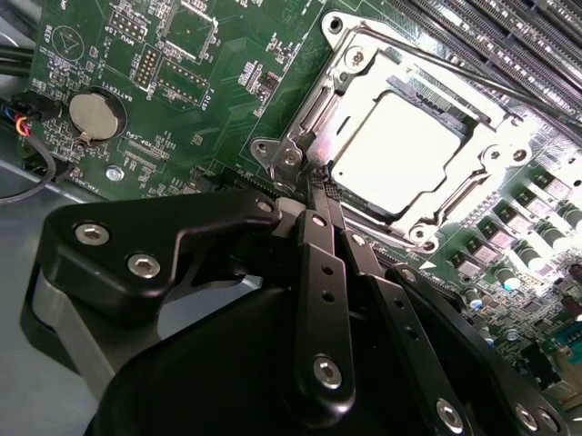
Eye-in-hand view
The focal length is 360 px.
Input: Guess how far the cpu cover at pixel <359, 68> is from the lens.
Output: 13.1 centimetres
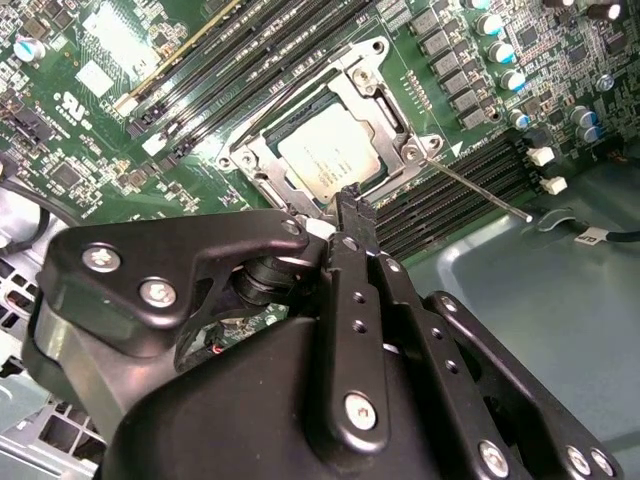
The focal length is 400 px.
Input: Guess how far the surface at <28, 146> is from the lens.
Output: 20.0 centimetres
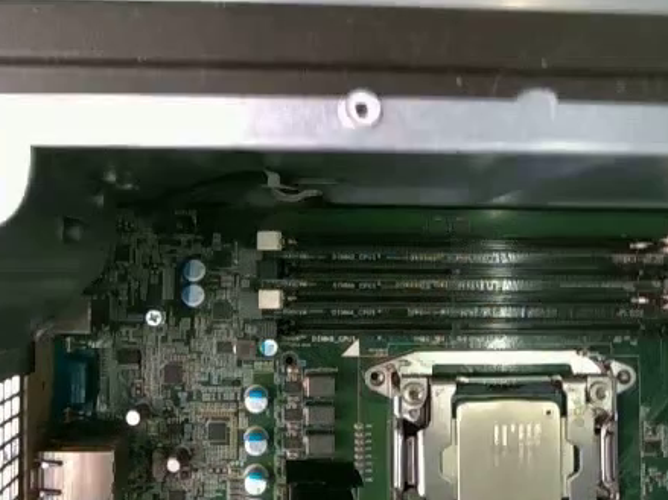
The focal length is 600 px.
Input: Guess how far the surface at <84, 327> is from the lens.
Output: 20.3 centimetres
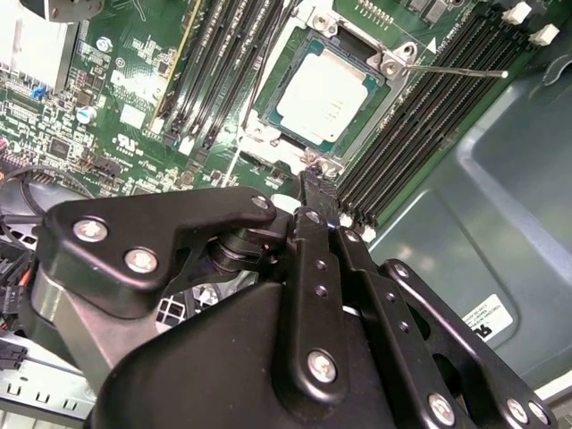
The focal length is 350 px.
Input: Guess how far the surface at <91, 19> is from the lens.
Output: 18.8 centimetres
